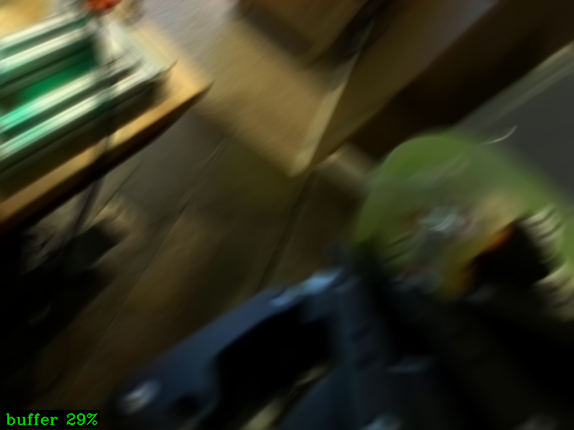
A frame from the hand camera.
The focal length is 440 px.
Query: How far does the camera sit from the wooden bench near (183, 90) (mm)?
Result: Depth: 565 mm.
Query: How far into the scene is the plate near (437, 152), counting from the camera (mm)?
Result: Around 213 mm.
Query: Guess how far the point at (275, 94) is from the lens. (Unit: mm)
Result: About 1723 mm.
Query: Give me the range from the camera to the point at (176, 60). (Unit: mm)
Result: Close to 580 mm.
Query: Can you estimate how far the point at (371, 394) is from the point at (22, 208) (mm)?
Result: Straight line: 437 mm.
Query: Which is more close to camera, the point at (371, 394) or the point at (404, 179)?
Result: The point at (371, 394) is the nearer one.
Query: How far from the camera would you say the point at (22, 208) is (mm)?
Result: Maybe 418 mm.
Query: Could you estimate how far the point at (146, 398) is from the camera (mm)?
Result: I'd say 85 mm.
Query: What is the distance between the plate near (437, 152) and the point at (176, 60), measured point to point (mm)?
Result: I get 462 mm.
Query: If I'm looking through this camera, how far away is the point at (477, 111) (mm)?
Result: About 1075 mm from the camera.
